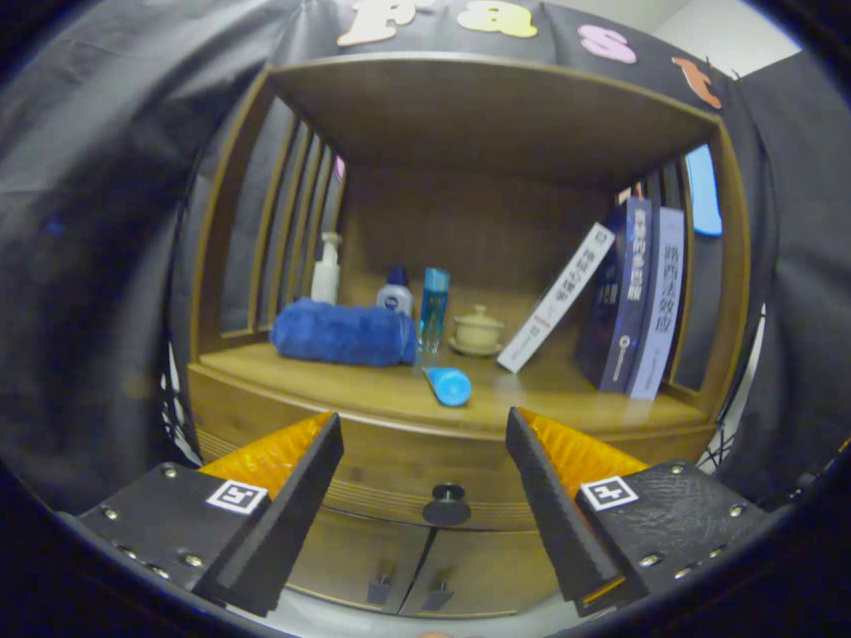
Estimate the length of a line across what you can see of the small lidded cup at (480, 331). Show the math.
True size ≈ 7.4 cm
Edge pixels: (453, 327), (501, 334)
Apparent size = √((501 − 453)² + (334 − 327)²) = 49 px
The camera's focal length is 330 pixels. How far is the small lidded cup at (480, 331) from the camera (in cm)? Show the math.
Depth = focal length × true size ÷ apparent size = 330 × 7.4 ÷ 49 = 49.8 cm
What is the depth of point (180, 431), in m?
0.587
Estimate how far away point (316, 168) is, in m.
0.460
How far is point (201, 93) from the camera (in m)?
0.467
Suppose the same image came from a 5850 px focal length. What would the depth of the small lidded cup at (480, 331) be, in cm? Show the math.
Depth = focal length × true size ÷ apparent size = 5850 × 7.4 ÷ 49 = 883.5 cm
